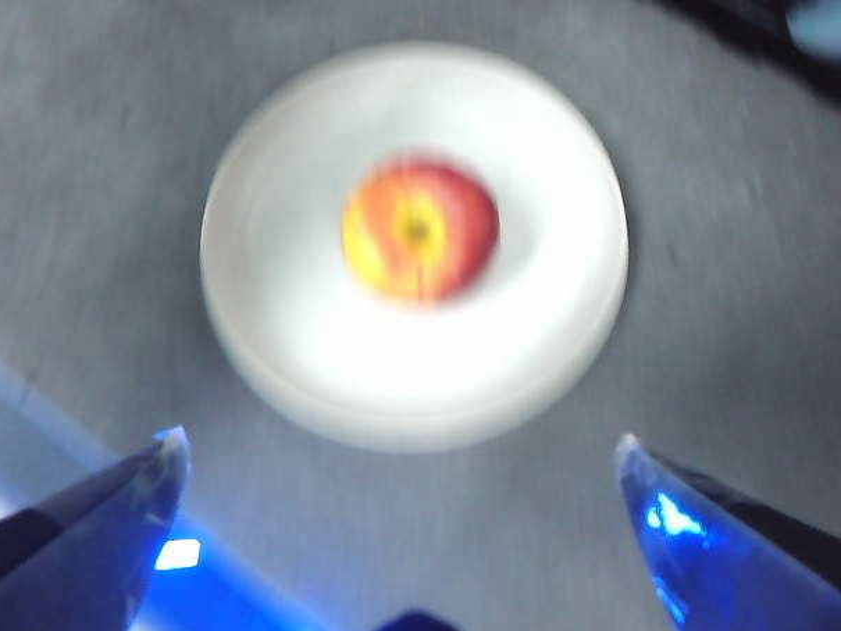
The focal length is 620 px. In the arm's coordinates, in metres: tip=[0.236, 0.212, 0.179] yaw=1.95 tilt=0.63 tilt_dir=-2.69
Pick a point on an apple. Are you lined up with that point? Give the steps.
Apple: at (419, 223)
Where the gripper would land if lowered straight down: (422, 477)
Error right in the image ≈ 0.000 m
Error up in the image ≈ 0.099 m
Image right, in the arm's axes = (cos(yaw), sin(yaw)) = (cos(1.95), sin(1.95)) = (-0.370, 0.929)
Image up, in the arm's axes = (-sin(yaw), cos(yaw)) = (-0.929, -0.370)
Move = error right × image right + error up × image up = 0.000 × (-0.370, 0.929) + 0.099 × (-0.929, -0.370) = (-0.092, -0.037) m
New position = tip + move = (0.236, 0.212) + (-0.092, -0.037) = (0.144, 0.175) m
Length of the move = √((-0.092)² + (-0.037)²) = 0.099 m
Lined up (within 0.02 m)? 0.099 ≥ 0.02, so no
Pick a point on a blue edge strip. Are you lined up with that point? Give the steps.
Blue edge strip: at (218, 615)
Where the gripper would land if lowered straight down: (422, 477)
Error right in the image ≈ -0.095 m
Error up in the image ≈ -0.063 m
Image right, in the arm's axes = (cos(yaw), sin(yaw)) = (cos(1.95), sin(1.95)) = (-0.370, 0.929)
Image up, in the arm's axes = (-sin(yaw), cos(yaw)) = (-0.929, -0.370)
Move = error right × image right + error up × image up = -0.095 × (-0.370, 0.929) + (-0.063) × (-0.929, -0.370) = (0.094, -0.065) m
New position = tip + move = (0.236, 0.212) + (0.094, -0.065) = (0.330, 0.147) m
Length of the move = √(0.094² + (-0.065)²) = 0.114 m
Lined up (within 0.02 m)? 0.114 ≥ 0.02, so no
